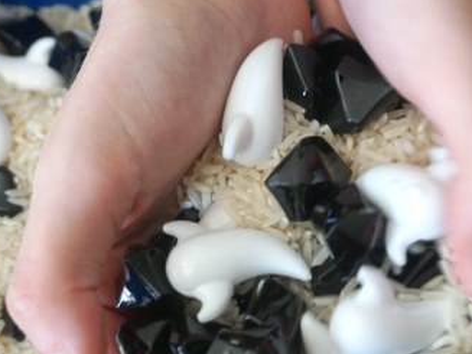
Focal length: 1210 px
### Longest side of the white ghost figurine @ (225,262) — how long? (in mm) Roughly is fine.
The longest visible dimension of the white ghost figurine @ (225,262) is 32 mm.

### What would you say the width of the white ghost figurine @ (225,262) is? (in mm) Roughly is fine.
The span of the white ghost figurine @ (225,262) from edge to edge is 19 mm.

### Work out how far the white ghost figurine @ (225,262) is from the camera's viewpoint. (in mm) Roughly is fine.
The distance from the camera to the white ghost figurine @ (225,262) is 280 mm.

